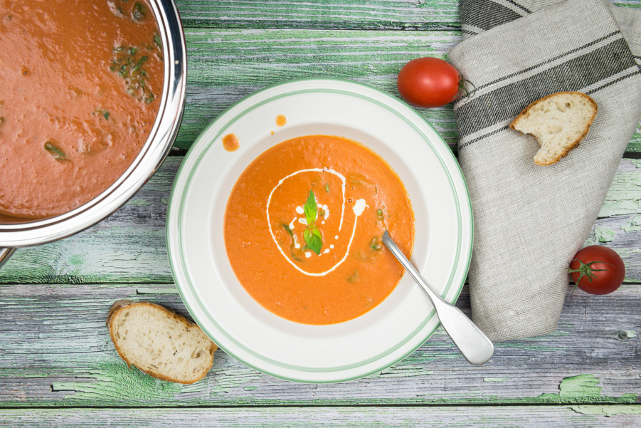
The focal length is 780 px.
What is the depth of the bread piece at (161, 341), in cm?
64.6
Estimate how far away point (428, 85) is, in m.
0.61
